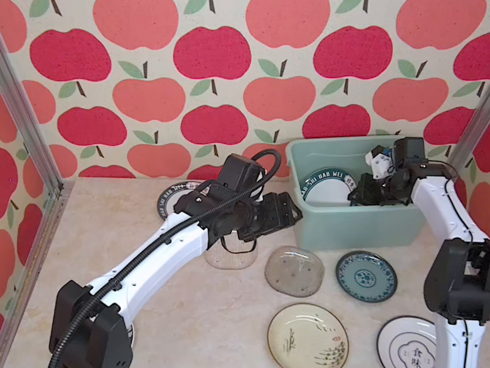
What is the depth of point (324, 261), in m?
1.06
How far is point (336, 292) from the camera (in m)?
1.00
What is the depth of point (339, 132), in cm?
114.4
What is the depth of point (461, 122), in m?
1.10
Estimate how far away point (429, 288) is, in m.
0.67
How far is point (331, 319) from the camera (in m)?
0.93
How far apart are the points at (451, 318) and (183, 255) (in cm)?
43.2
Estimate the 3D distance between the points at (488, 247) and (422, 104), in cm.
56.6
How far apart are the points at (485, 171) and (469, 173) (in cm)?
7.6
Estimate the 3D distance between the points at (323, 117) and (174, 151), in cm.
43.0
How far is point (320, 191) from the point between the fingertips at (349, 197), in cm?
8.8
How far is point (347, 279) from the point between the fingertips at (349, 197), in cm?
20.8
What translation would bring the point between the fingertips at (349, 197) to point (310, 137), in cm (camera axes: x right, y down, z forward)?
-8.1, -17.3, 8.8
